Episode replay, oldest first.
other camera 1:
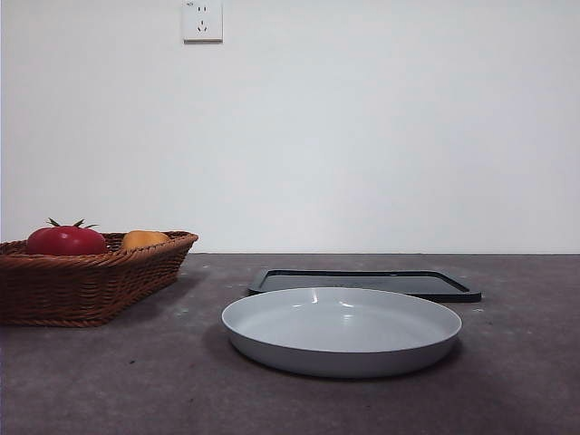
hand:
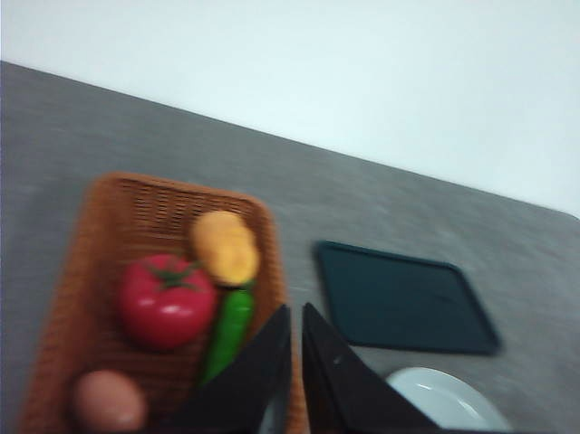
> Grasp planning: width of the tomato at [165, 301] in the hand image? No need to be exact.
Approximately 8 cm.
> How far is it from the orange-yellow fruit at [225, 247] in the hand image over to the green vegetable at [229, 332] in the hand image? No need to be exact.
Approximately 9 cm.
